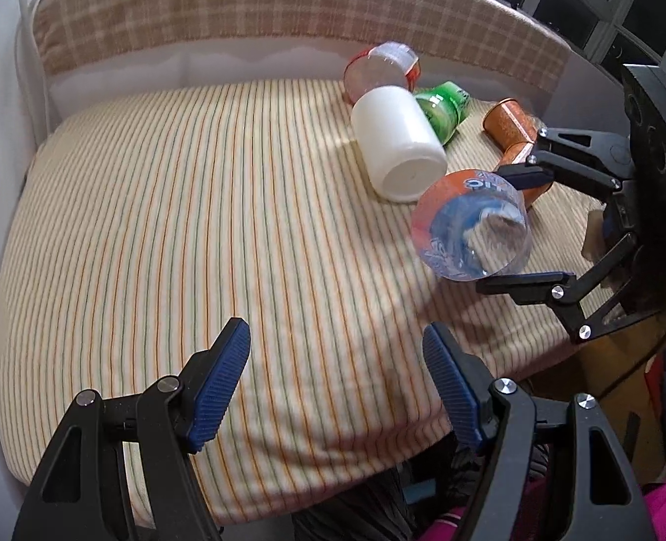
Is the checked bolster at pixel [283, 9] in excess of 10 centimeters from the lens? yes
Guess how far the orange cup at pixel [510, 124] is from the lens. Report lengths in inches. 12.9 inches
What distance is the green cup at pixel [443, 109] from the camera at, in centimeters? 27.1 centimeters
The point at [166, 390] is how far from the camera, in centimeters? 7.2 centimeters
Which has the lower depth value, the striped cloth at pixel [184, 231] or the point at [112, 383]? the point at [112, 383]
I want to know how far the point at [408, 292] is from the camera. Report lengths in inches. 9.0 inches
